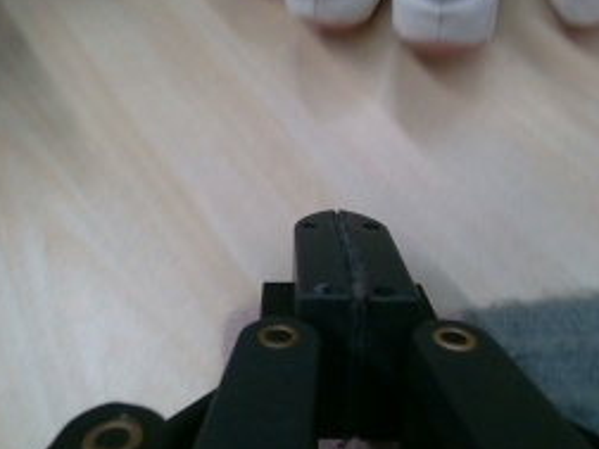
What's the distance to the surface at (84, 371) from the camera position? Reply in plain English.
Maybe 4.9 inches.
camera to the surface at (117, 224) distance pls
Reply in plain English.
About 5.5 inches.
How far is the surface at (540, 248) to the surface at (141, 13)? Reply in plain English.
I get 5.6 inches.
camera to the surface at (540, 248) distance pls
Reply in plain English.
Depth: 4.8 inches.
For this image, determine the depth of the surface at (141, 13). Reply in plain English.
Roughly 6.7 inches from the viewpoint.
